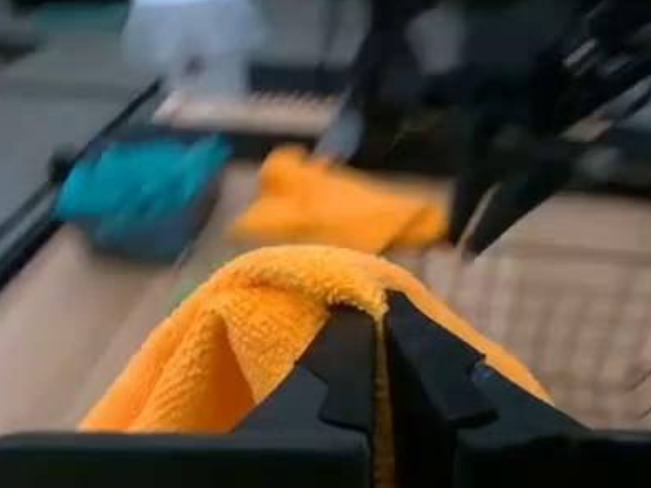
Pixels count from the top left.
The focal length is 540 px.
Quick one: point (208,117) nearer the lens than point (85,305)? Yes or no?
No
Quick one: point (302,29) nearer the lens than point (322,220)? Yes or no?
No
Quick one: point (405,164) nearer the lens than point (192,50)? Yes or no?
Yes
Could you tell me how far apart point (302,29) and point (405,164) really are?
About 310.9 cm
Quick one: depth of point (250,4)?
About 243.7 cm
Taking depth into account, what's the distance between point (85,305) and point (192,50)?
About 210.0 cm
